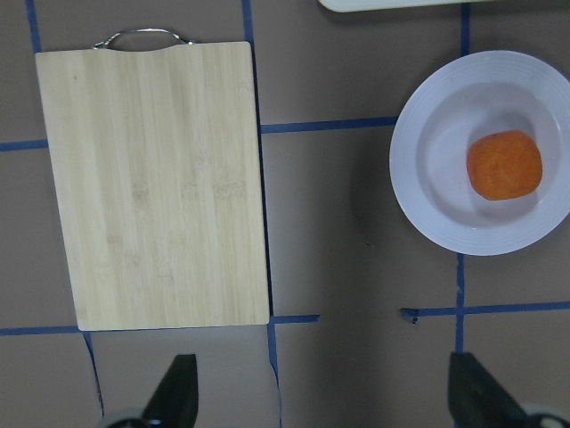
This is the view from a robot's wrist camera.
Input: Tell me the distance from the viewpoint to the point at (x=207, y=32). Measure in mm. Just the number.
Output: 459
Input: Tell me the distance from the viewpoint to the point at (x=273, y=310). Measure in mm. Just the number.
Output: 522
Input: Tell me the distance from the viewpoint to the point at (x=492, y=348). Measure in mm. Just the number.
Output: 528
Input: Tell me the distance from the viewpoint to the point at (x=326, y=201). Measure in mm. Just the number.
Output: 495
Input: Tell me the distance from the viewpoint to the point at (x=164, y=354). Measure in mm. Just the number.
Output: 536
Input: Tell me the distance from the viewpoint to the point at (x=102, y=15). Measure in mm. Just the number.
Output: 457
